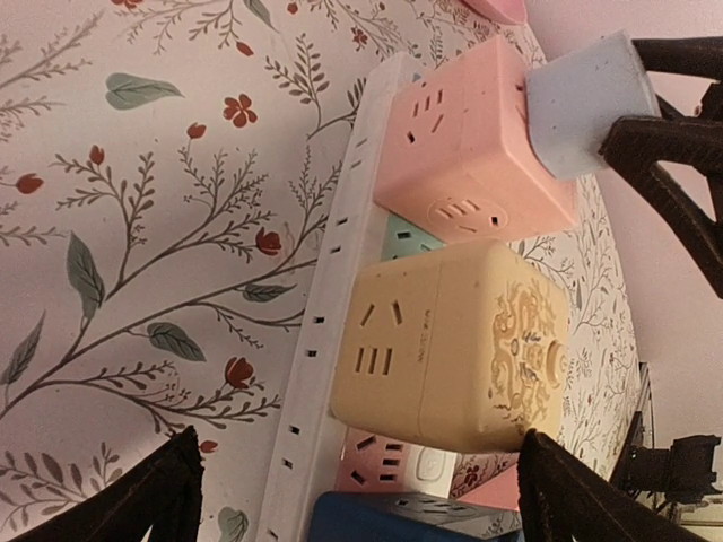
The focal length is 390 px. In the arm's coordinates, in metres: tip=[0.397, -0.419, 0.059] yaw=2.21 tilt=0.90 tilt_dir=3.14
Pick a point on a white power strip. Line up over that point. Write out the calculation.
White power strip: at (310, 437)
Spot straight below the gripper: (298, 437)
Offset right in the picture ≈ 0.003 m
Offset up in the picture ≈ 0.000 m
Picture right, in the arm's axes = (cos(yaw), sin(yaw)) = (cos(2.21), sin(2.21)) = (-0.597, 0.803)
Picture up, in the arm's axes = (-sin(yaw), cos(yaw)) = (-0.803, -0.597)
Move = offset right × picture right + offset up × picture up = 0.003 × (-0.597, 0.803) + 0.000 × (-0.803, -0.597) = (-0.002, 0.002) m
Goal = tip + move = (0.397, -0.419) + (-0.002, 0.002) = (0.395, -0.417) m
Length of the move = √((-0.002)² + 0.002²) = 0.003 m
Lined up before the move (within 0.02 m)? 0.003 < 0.02, so yes
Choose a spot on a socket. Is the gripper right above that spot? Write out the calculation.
Socket: at (460, 174)
Spot straight below the gripper: (298, 437)
Offset right in the picture ≈ 0.029 m
Offset up in the picture ≈ 0.084 m
Picture right, in the arm's axes = (cos(yaw), sin(yaw)) = (cos(2.21), sin(2.21)) = (-0.597, 0.803)
Picture up, in the arm's axes = (-sin(yaw), cos(yaw)) = (-0.803, -0.597)
Move = offset right × picture right + offset up × picture up = 0.029 × (-0.597, 0.803) + 0.084 × (-0.803, -0.597) = (-0.085, -0.027) m
Goal = tip + move = (0.397, -0.419) + (-0.085, -0.027) = (0.312, -0.446) m
Length of the move = √((-0.085)² + (-0.027)²) = 0.089 m
Lined up (within 0.02 m)? 0.089 ≥ 0.02, so no
